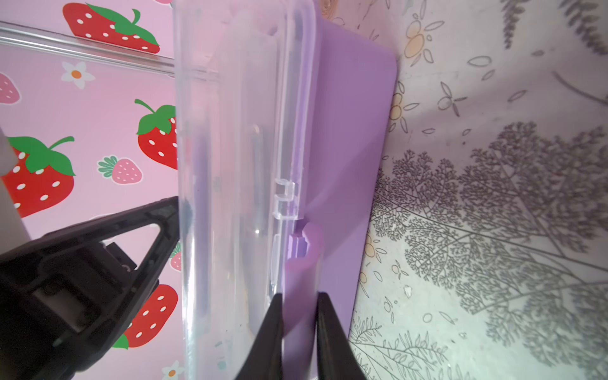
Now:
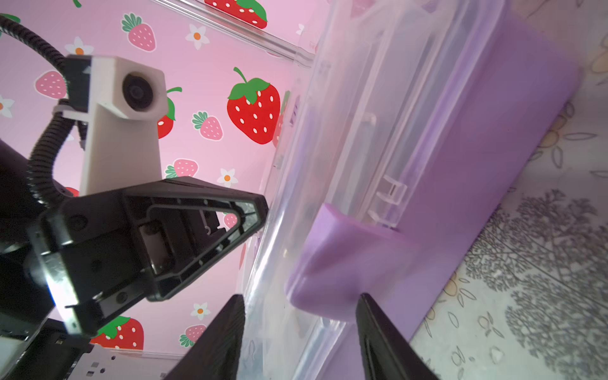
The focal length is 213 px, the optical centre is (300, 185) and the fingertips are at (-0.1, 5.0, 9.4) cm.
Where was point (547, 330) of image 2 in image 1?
[428, 258]
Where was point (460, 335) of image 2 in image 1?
[384, 286]
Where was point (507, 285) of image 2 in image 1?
[400, 233]
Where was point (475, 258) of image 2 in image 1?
[378, 220]
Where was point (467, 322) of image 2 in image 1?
[386, 273]
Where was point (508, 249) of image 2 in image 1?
[395, 204]
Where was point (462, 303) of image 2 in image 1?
[380, 260]
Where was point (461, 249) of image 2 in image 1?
[363, 217]
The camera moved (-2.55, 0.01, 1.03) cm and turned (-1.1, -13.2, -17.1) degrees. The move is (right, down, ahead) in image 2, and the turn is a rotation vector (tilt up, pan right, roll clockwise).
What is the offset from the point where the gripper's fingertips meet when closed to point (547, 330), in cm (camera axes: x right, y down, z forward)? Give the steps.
Match in image 1: (428, 258)
Lens distortion: small
With the camera's turn undone = (428, 258) rotated by (1.1, 13.2, 17.1) degrees = (471, 314)
Parallax in x = 471 − 547 = -76 px
Pixels from centre = 471 − 300 = 171 px
Depth = (focal length × move right − pixels from centre × move ahead) / parallax = (213 × (-2.55) − 171 × 1.03) / (-76) = (-543.15 − 176.13) / (-76) = -719.28 / (-76) = 9.5 cm
Right of the camera ≈ 11.0 cm
Down from the camera ≈ 6.1 cm
Offset = (right, down, depth) − fingertips = (11.0, 6.1, 9.5) − (-0.1, 5.0, 9.4) = (11.1, 1.1, 0.1) cm
Between the fingers? no
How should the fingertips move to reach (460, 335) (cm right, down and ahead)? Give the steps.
Match in image 1: (384, 286)
Lens distortion: small
With the camera's turn undone = (384, 286) rotated by (1.1, 13.2, 17.1) degrees = (407, 322)
Parallax in x = 407 − 460 = -53 px
Pixels from centre = 407 − 300 = 107 px
Depth = (focal length × move right − pixels from centre × move ahead) / parallax = (213 × (-2.55) − 107 × 1.03) / (-53) = (-543.15 − 110.21) / (-53) = -653.36 / (-53) = 12.3 cm
Right of the camera ≈ 9.3 cm
Down from the camera ≈ 8.1 cm
Offset = (right, down, depth) − fingertips = (9.3, 8.1, 12.3) − (-0.1, 5.0, 9.4) = (9.4, 3.1, 2.9) cm
Between the fingers? no
